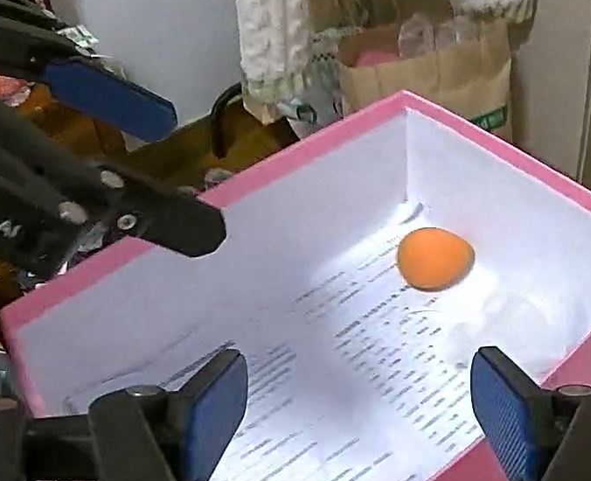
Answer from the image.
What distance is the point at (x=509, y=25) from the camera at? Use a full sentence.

The point at (x=509, y=25) sits 47.5 inches from the camera.

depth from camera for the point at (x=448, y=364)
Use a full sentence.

The depth of the point at (x=448, y=364) is 14.8 inches.

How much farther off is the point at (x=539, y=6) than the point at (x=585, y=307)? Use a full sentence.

The distance from the camera to the point at (x=539, y=6) exceeds that to the point at (x=585, y=307) by 30.3 inches.

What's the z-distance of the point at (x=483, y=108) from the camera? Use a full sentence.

Relative to the camera, the point at (x=483, y=108) sits at a depth of 43.7 inches.

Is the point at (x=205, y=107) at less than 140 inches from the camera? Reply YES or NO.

YES

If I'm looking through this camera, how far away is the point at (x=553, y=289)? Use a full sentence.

The depth of the point at (x=553, y=289) is 14.5 inches.

